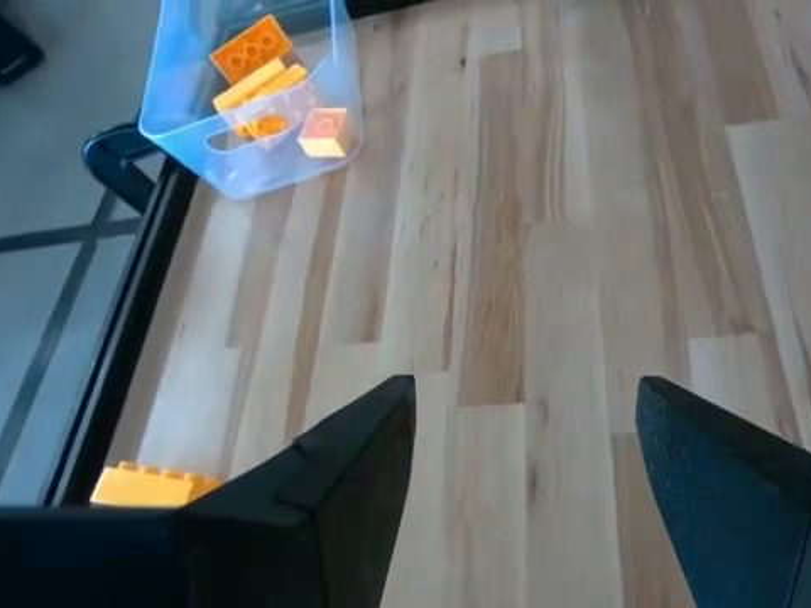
If the end effector wanted to touch the yellow-orange block located at (325, 132), how should it shift along each of its own axes? Measure in millimeters. Roughly is fine. Answer: left by 125 mm / up by 41 mm / forward by 310 mm
